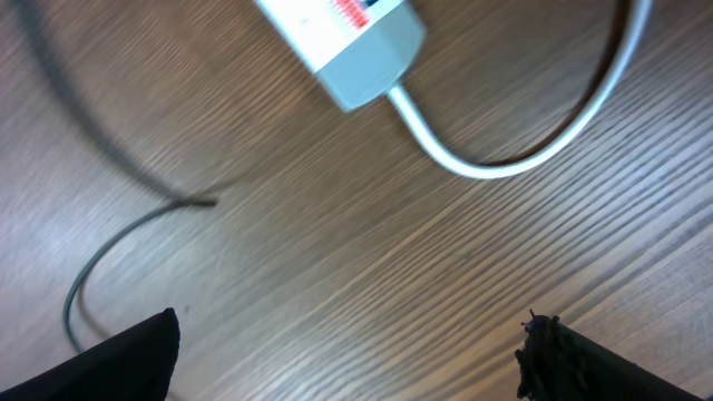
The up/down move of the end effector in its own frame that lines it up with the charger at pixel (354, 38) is 69 mm up.
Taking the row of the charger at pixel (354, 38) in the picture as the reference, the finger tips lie below it.
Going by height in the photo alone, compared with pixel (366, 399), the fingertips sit higher.
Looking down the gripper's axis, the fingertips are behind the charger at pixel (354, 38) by 149 mm.
